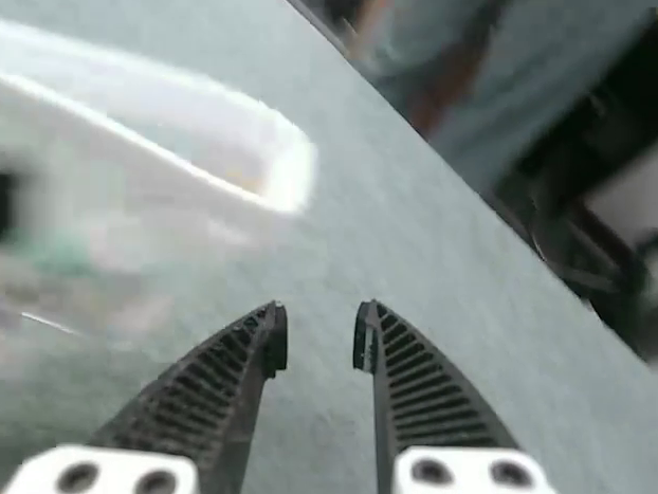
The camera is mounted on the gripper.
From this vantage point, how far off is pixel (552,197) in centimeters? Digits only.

168.9

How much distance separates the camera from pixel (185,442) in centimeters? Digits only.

8.6

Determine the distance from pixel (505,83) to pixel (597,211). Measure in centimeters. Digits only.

99.8

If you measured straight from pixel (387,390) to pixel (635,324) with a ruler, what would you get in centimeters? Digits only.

147.4

